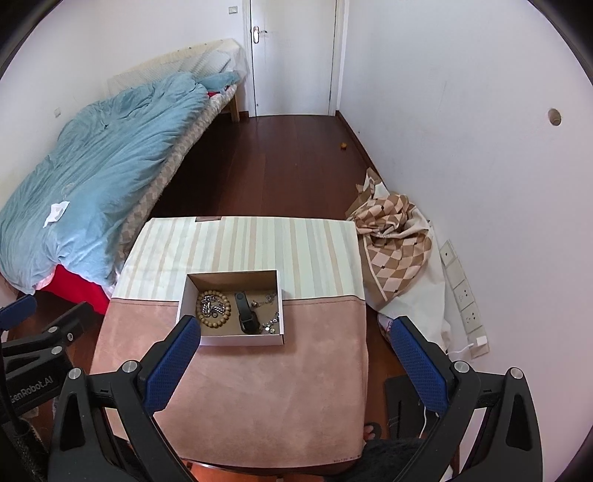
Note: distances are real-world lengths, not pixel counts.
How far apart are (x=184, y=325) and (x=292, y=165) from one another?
157.8cm

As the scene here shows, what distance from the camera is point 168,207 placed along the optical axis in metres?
1.27

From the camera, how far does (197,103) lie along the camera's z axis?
3.288 feet

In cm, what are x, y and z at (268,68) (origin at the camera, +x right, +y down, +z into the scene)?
(-25.4, -181.3, 171.2)

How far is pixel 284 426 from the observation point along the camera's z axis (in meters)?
0.30

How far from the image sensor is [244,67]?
5.262ft

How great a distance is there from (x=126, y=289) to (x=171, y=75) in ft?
6.23

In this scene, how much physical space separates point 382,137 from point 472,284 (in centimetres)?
105.4

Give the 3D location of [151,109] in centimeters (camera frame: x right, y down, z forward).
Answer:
(-94.0, -93.6, 106.0)

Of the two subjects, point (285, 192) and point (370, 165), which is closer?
point (285, 192)

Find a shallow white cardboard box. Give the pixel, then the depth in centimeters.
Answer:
[237, 340], 35.1 centimeters

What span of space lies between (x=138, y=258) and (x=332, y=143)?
5.709 feet

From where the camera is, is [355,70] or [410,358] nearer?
[410,358]

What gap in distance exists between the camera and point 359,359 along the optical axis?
0.38 metres

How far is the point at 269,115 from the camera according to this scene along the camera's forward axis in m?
2.17

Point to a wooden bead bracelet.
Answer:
[207,319]

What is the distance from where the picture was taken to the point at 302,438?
0.947 ft

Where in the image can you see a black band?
(246, 315)

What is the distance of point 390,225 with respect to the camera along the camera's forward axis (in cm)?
83.3

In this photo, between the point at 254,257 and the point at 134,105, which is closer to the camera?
the point at 254,257
